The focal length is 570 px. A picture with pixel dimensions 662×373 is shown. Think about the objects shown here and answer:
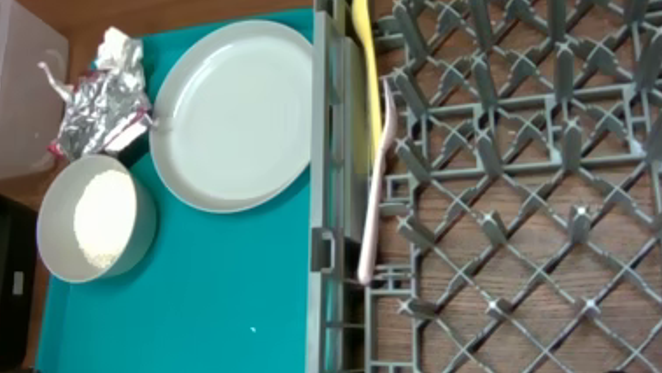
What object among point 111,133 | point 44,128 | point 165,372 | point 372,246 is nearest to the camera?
point 372,246

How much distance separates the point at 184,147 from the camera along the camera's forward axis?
0.551 metres

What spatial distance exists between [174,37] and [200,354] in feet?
1.044

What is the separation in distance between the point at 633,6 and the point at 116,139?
1.472ft

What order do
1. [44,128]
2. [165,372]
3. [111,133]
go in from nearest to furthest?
[165,372] → [111,133] → [44,128]

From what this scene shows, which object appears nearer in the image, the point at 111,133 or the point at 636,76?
the point at 636,76

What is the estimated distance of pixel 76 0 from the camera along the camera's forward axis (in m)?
0.675

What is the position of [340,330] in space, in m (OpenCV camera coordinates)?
(0.006, 0.098, 0.386)

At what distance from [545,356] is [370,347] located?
0.402 ft

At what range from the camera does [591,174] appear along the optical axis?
0.408 m

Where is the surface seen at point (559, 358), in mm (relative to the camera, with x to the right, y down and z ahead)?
(155, 116, 386)

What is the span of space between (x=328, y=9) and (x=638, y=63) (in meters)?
0.218

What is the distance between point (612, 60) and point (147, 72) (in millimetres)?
437

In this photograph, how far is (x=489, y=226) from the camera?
1.295ft

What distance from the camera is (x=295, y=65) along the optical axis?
1.728 feet

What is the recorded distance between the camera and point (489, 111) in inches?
17.32

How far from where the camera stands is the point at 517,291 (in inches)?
16.05

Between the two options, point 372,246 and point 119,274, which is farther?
point 119,274

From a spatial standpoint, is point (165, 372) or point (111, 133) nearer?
point (165, 372)

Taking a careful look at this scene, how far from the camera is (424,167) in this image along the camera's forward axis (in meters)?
0.433

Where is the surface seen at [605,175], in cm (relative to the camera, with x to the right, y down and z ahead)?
(19.4, -0.7, 40.5)

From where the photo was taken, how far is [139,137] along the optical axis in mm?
555

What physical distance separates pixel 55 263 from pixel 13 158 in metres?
0.125
